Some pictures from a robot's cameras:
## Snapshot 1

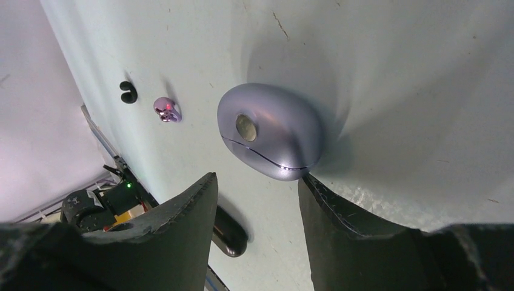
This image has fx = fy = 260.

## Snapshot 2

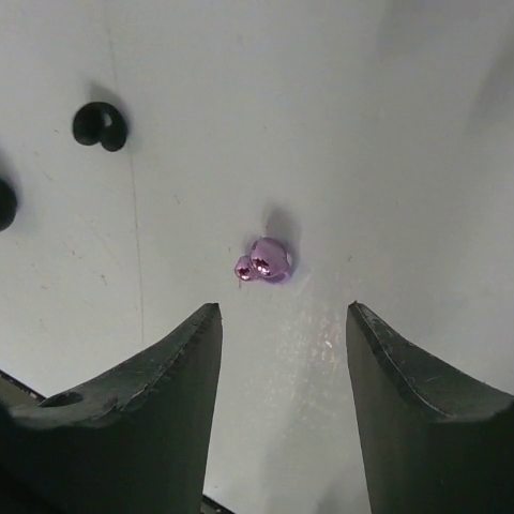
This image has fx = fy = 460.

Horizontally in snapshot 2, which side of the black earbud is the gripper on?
right
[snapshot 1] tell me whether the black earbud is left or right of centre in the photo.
left
